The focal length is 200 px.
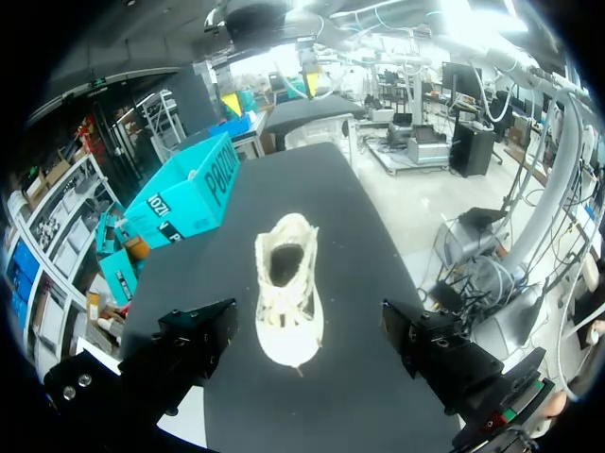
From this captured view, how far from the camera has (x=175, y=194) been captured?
0.394 m

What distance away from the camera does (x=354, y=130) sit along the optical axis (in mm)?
1265

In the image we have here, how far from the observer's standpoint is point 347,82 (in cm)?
326.4

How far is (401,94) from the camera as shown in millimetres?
2743

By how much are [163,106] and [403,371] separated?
447.3 centimetres

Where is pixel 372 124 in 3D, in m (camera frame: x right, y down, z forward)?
(1.017, -1.722, 2.710)

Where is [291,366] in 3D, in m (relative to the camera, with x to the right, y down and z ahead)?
(-0.024, 0.192, 0.239)

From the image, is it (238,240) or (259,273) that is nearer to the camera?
(259,273)

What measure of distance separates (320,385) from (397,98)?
393.3 centimetres

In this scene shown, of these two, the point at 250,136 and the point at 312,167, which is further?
the point at 250,136

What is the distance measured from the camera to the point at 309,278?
256mm

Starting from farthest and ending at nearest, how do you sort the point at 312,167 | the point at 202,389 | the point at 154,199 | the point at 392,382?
the point at 312,167, the point at 154,199, the point at 202,389, the point at 392,382

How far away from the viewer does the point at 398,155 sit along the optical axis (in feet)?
6.104

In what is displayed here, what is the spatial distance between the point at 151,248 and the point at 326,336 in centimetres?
59.1

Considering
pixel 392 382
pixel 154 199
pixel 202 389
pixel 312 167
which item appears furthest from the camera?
pixel 312 167

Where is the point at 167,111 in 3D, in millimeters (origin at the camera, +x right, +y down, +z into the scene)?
(-2603, -2243, 2490)

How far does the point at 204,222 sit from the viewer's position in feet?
1.542

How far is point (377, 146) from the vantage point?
2074mm

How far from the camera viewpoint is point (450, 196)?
1.424 m

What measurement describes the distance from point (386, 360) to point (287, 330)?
0.143m

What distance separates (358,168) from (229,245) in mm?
1814

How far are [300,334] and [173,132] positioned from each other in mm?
4189
